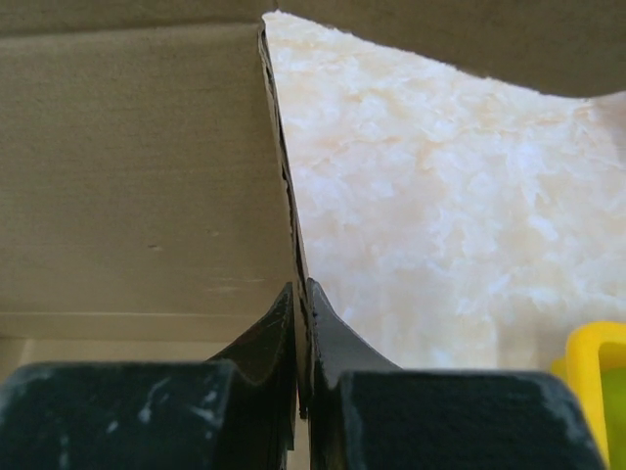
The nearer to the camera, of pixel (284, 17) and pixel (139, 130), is pixel (139, 130).
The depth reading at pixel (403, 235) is 12.0 inches.
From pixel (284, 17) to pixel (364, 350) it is 16.7 inches.
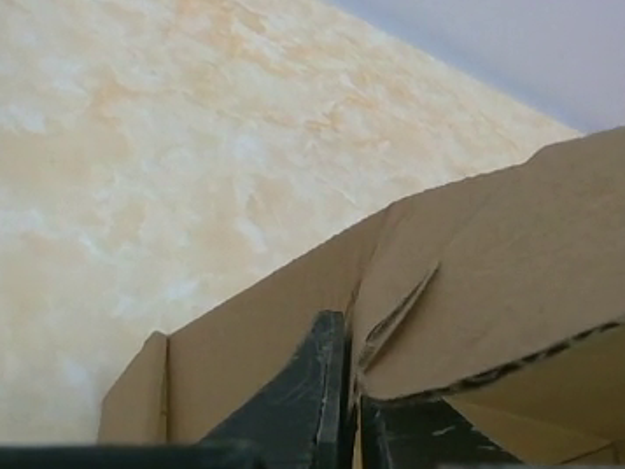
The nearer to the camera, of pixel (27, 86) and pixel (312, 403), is pixel (312, 403).
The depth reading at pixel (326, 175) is 18.1 inches.
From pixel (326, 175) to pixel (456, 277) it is 13.6 inches.
